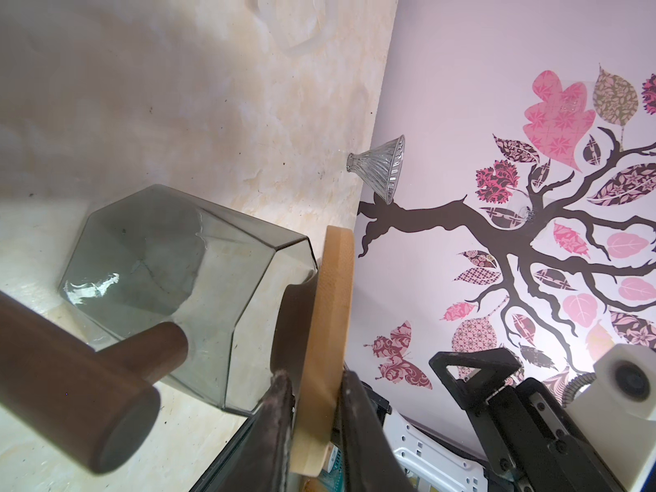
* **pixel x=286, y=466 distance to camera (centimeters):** 7.3
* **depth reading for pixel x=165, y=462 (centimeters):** 22.6
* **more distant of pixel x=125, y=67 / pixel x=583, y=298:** pixel x=583, y=298
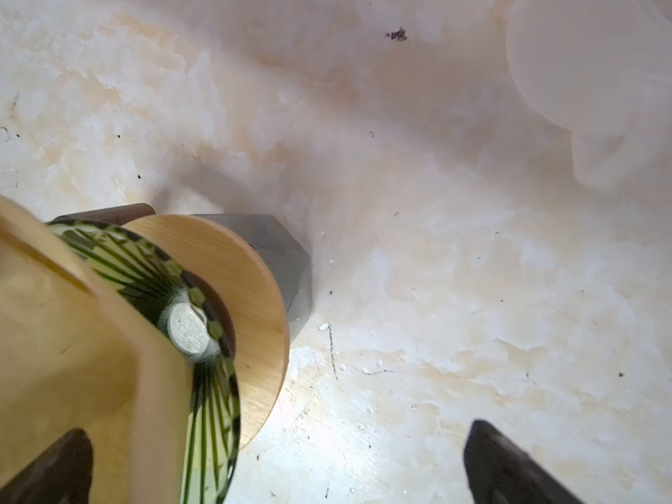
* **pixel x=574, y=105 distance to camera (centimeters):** 24.0
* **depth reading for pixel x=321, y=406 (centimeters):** 26.0
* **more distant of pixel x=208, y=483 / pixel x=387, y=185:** pixel x=387, y=185
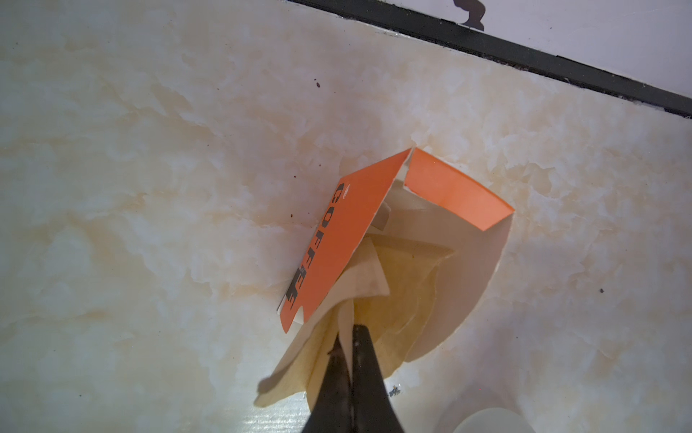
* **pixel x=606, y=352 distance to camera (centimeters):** 26.0
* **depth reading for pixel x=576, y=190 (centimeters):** 25.7
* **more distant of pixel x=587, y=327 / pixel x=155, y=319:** pixel x=587, y=327
